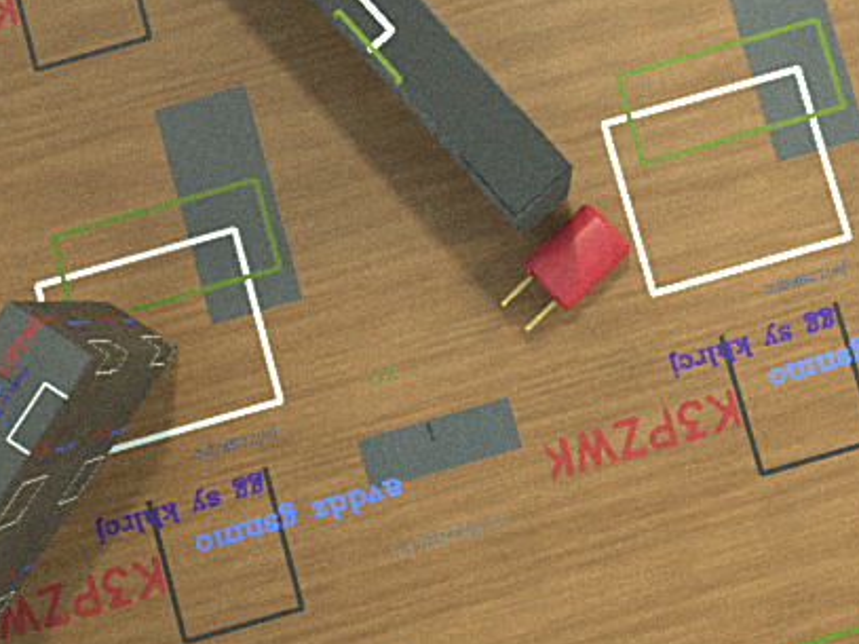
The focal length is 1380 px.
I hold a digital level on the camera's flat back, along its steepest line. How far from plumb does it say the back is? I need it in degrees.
~85 degrees
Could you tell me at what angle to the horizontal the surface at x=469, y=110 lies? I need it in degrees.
~0 degrees
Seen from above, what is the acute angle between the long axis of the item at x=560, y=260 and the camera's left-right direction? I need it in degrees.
~44 degrees
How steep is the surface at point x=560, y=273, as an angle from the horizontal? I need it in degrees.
~0 degrees
